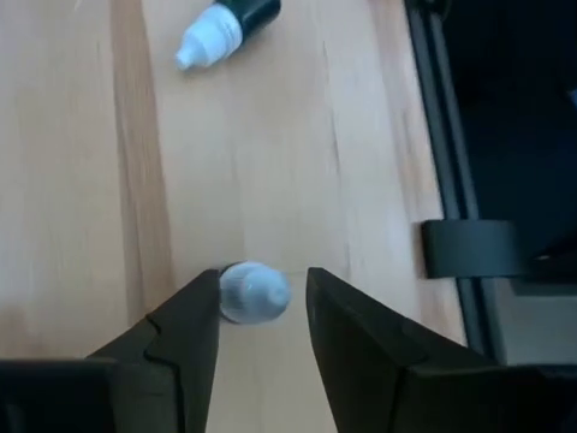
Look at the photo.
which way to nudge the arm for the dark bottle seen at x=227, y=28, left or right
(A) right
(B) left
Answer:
(B) left
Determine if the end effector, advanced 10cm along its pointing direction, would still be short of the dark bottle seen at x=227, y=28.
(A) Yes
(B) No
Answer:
(B) No
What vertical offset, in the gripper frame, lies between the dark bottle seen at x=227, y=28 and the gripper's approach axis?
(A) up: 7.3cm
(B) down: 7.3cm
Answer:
(A) up: 7.3cm
